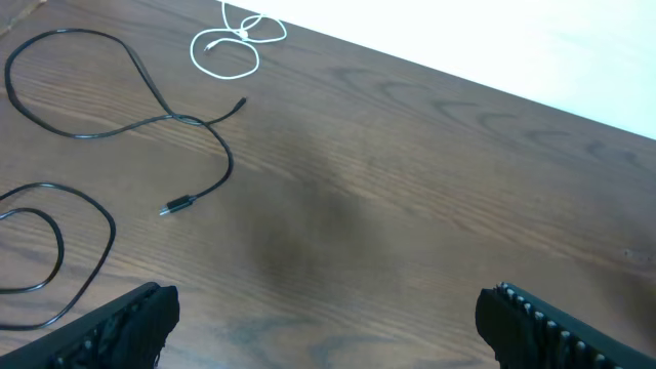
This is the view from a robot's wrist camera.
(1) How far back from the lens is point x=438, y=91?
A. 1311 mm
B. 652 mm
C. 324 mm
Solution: B.
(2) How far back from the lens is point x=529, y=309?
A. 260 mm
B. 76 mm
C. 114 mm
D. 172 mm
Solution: B.
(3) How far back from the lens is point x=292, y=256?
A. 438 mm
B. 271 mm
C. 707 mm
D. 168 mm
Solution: A.
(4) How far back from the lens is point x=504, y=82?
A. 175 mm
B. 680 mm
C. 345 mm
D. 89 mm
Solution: B.
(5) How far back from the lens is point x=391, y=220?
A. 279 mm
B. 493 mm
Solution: B.
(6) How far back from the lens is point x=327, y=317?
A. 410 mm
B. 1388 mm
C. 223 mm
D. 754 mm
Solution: A.
